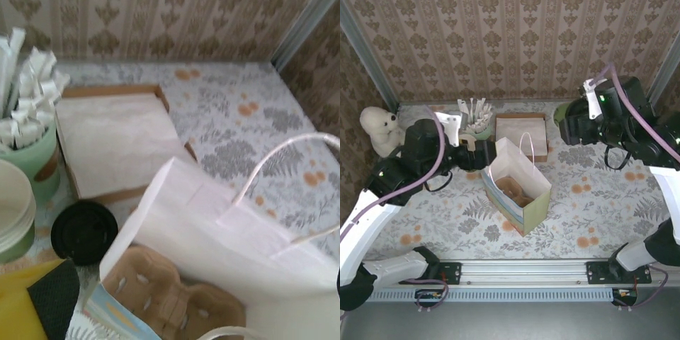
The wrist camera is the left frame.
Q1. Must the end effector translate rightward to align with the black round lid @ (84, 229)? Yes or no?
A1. no

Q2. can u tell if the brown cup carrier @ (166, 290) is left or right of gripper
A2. left

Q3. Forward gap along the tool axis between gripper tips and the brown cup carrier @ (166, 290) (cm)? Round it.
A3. 21

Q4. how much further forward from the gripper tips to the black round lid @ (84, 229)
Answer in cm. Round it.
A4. 26

